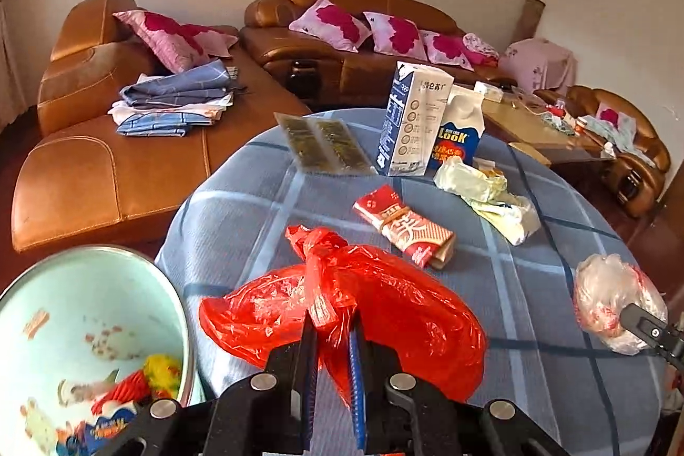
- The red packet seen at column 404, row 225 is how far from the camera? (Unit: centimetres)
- 28.1 centimetres
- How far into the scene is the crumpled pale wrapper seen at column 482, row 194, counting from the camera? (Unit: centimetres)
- 32.5 centimetres
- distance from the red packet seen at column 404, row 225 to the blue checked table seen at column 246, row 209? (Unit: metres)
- 0.139 metres
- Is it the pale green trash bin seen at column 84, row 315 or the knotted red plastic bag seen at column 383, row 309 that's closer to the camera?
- the knotted red plastic bag
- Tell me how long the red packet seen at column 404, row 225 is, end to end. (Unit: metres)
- 0.098 metres
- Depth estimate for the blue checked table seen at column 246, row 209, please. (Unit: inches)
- 10.9 inches
